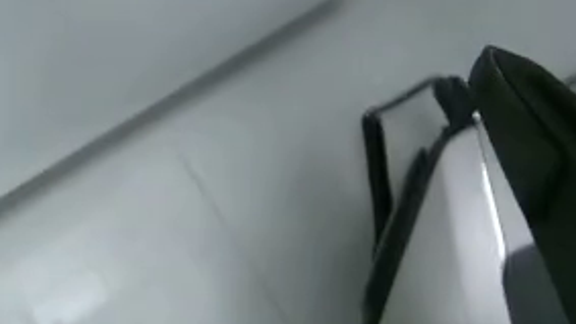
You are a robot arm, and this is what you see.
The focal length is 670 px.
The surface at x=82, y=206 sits twenty-six inches from the camera.
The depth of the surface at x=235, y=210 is twenty-seven inches.
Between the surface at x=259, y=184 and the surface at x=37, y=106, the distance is twelve inches.
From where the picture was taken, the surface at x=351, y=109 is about twenty-nine inches away.
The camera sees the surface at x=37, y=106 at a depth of eighteen inches.
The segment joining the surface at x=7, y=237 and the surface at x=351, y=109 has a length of fifteen inches.
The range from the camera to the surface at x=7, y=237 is twenty-six inches.
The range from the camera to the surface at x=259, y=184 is twenty-seven inches.
